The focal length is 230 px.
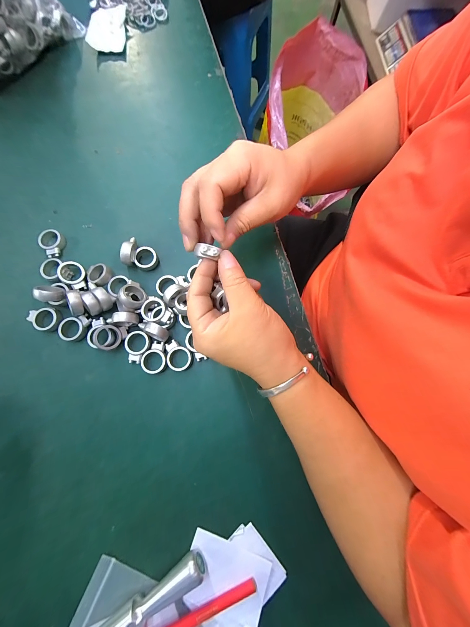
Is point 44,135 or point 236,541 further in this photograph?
point 44,135

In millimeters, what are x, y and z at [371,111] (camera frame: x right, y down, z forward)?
(140, -206, 232)

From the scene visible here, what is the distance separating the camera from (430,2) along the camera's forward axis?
93.9 cm

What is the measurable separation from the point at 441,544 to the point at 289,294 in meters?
0.209

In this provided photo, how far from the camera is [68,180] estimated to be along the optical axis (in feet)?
0.953

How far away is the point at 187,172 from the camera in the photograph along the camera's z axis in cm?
29.5

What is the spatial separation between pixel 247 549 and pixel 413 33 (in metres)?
1.755

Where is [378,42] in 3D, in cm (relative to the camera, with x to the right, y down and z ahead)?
(63.3, -119.1, 100.0)

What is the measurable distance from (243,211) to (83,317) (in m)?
0.202

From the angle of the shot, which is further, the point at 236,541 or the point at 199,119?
the point at 199,119

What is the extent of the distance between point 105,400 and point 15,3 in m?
0.482

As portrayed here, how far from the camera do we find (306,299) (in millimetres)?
358

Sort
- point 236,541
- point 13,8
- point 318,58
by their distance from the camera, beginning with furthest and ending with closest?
point 318,58 → point 13,8 → point 236,541

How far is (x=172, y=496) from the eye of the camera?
0.721 ft

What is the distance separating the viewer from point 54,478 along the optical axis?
0.223 m

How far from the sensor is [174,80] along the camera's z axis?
33.3cm

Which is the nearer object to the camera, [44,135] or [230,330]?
[230,330]

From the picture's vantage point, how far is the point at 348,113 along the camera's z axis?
240mm

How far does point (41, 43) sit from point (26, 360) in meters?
0.424

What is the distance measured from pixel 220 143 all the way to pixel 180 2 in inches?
10.62

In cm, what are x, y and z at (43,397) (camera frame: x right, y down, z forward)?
(-20.1, 8.8, 23.8)

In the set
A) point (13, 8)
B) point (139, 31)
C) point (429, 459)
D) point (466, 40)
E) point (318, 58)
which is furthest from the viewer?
point (318, 58)

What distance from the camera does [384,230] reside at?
0.191 m
